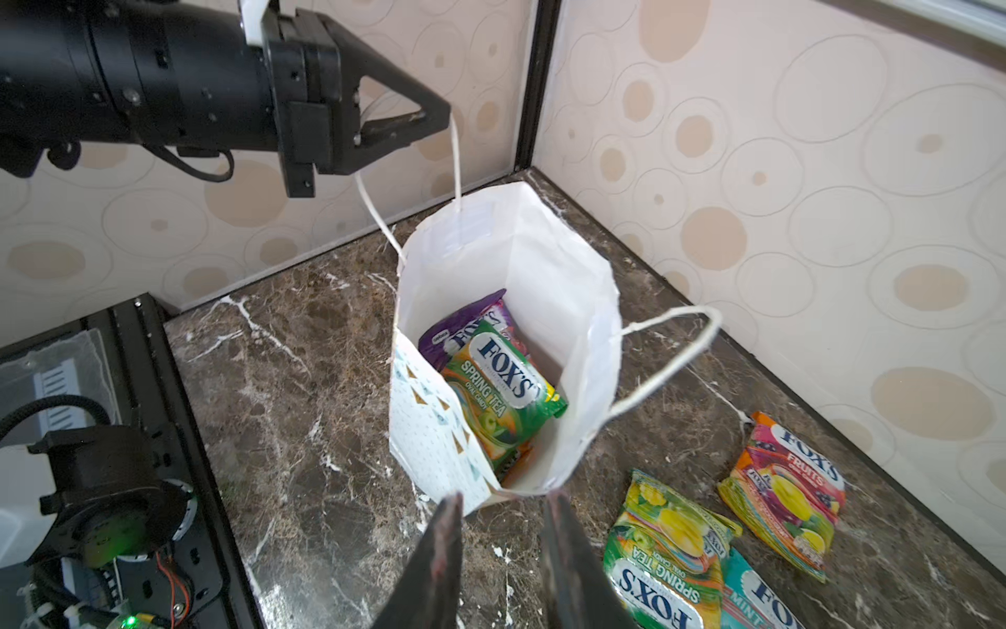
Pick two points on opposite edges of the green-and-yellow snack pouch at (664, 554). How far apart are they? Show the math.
Physical size: about 12.1 cm
Opposite edges: (607, 541), (721, 567)
Size in the image = sqrt((721 - 607)^2 + (567 - 541)^2) = 117 px
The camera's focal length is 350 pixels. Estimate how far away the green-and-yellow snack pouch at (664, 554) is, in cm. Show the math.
Depth = focal length * physical size / size in the image = 350 * 12.1 / 117 = 36.2 cm
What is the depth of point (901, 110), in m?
0.374
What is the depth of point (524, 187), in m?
0.317
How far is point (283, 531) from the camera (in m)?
0.385
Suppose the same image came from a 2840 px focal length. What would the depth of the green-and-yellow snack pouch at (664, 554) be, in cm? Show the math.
Depth = focal length * physical size / size in the image = 2840 * 12.1 / 117 = 293.7 cm
